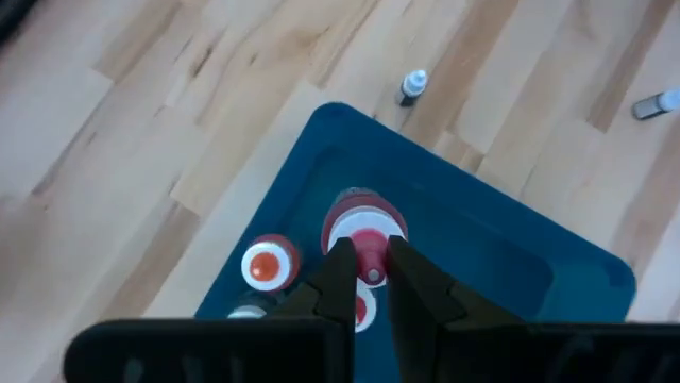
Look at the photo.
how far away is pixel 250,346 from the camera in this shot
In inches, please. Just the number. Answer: 1.4
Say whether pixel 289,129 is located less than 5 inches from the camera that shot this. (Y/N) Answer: N
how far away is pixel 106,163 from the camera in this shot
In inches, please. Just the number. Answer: 11.2
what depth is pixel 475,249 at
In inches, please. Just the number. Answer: 11.7
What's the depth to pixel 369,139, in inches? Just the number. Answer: 10.7
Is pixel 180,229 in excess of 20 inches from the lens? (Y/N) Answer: N
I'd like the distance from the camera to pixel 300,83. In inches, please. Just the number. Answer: 12.0
